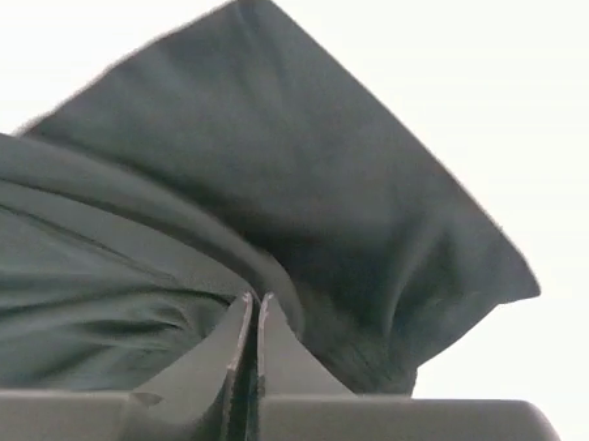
Along the camera's viewing axis, point (112, 46) is 0.252m out.
The distance between the lens and point (26, 154) is 0.241m.
Point (175, 108) is at a depth of 0.244m.
Point (336, 34) appears at a camera distance of 0.239m.
distance from point (252, 46) to point (33, 238) is roughly 0.138m
